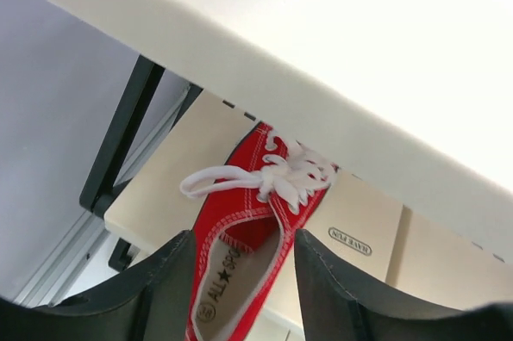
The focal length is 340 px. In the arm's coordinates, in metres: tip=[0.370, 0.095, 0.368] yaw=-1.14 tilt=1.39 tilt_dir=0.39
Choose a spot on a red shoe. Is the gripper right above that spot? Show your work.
Red shoe: pixel (272, 183)
Going straight down, the gripper lands at: (213, 283)
Error right in the picture ≈ 0.029 m
Error up in the picture ≈ 0.057 m
Picture right, in the arm's axes = (cos(yaw), sin(yaw)) = (cos(-1.14), sin(-1.14)) = (0.418, -0.909)
Picture up, in the arm's axes = (-sin(yaw), cos(yaw)) = (0.909, 0.418)
Move = error right × picture right + error up × picture up = 0.029 × (0.418, -0.909) + 0.057 × (0.909, 0.418) = (0.064, -0.003) m
New position = tip + move = (0.370, 0.095) + (0.064, -0.003) = (0.434, 0.092) m
Distance to move = √(0.064² + (-0.003)²) = 0.064 m
Lined up (within 0.02 m)? 0.064 ≥ 0.02, so no
